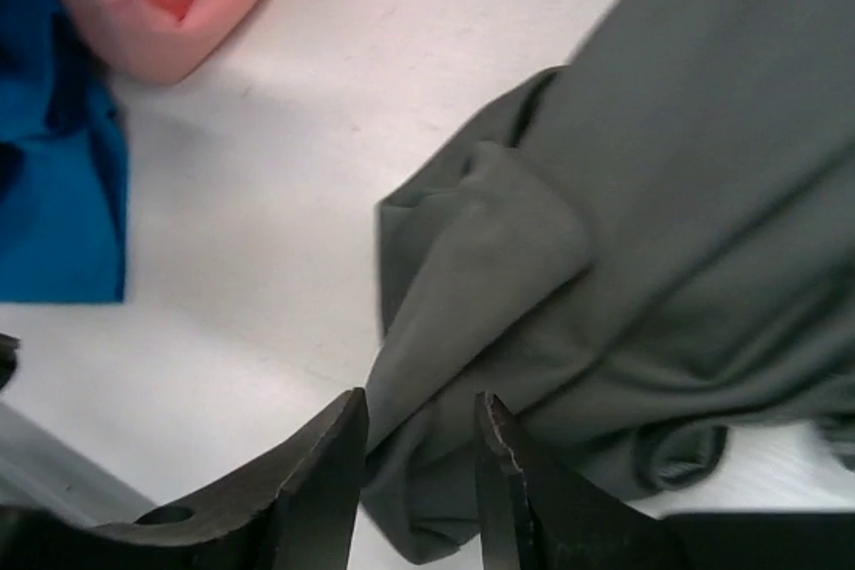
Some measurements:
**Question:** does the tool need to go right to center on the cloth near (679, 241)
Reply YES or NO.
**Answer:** YES.

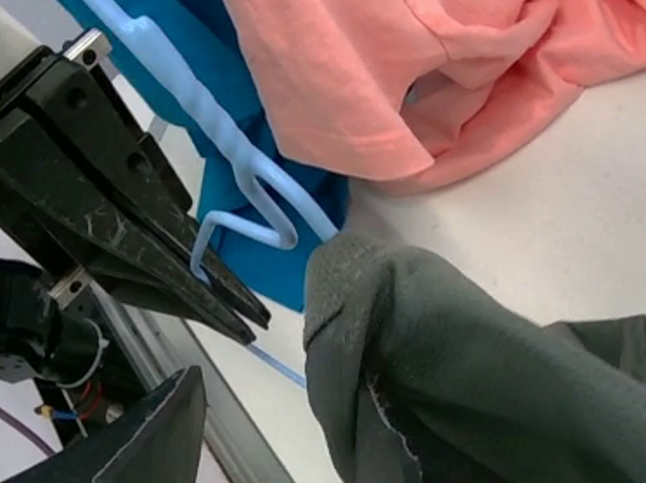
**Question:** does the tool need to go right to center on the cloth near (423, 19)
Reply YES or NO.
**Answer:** YES.

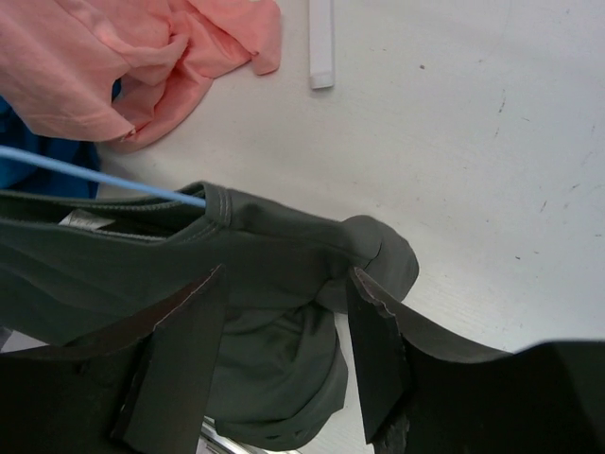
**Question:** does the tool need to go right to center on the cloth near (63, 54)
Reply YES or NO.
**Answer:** NO.

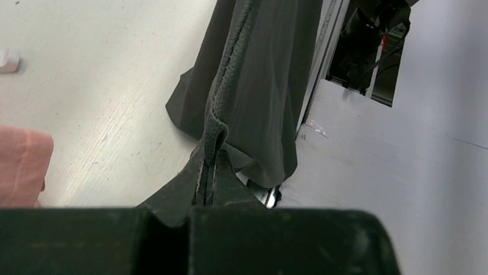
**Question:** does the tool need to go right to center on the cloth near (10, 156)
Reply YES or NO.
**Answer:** NO.

